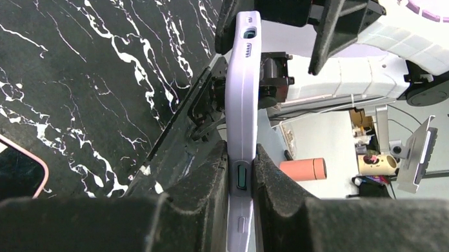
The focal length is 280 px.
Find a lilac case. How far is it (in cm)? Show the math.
Position in the image: (241, 96)
Opposite edges: (227, 134), (256, 135)
Apparent span = √((256 - 227)² + (135 - 134)²) = 29 px
Physical span ≈ 1.1 cm
Depth = focal length · physical span / apparent span = 280 · 1.1 / 29 = 10.6 cm
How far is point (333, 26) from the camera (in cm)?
13.8
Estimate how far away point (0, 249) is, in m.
0.030
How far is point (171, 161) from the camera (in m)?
0.389
